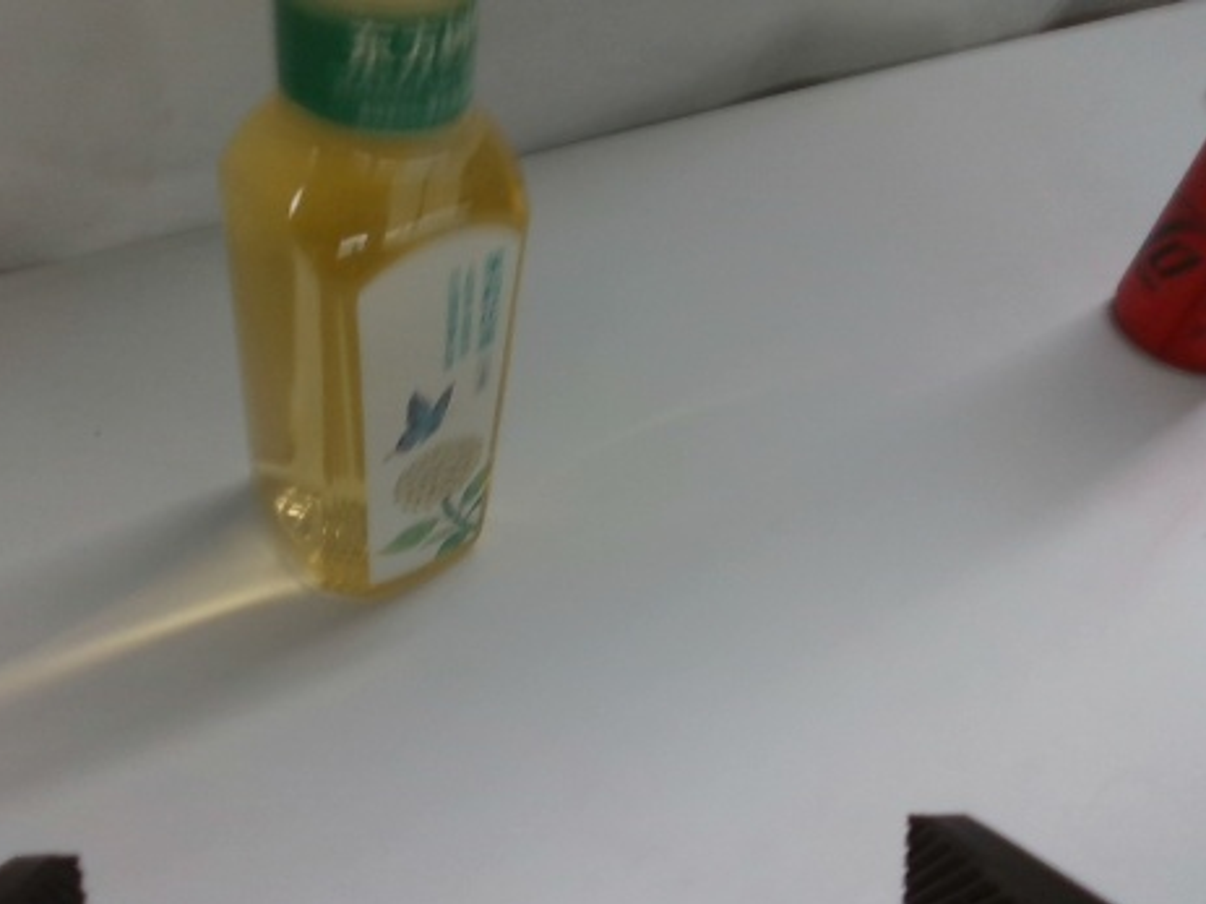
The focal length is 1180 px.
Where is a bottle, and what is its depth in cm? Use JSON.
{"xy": [376, 212], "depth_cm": 24.4}
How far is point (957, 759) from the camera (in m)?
0.323
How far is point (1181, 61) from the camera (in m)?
0.579
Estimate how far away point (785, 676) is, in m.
0.335
